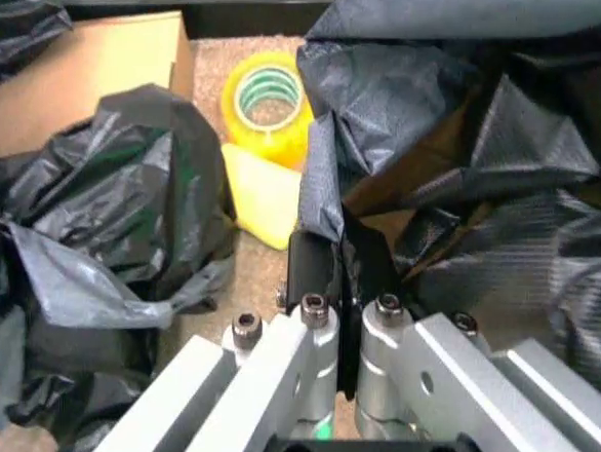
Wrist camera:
Point to the yellow tape roll.
<270, 92>

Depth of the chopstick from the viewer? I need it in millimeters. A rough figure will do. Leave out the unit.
can't see any chopstick

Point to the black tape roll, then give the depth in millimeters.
can't see any black tape roll

Which one is closer up, point <319, 313> or point <98, 128>?
point <319, 313>

what is distance of point <5, 55> to the camera
I need it in millimeters. A rough figure will do. Leave out the unit.
387

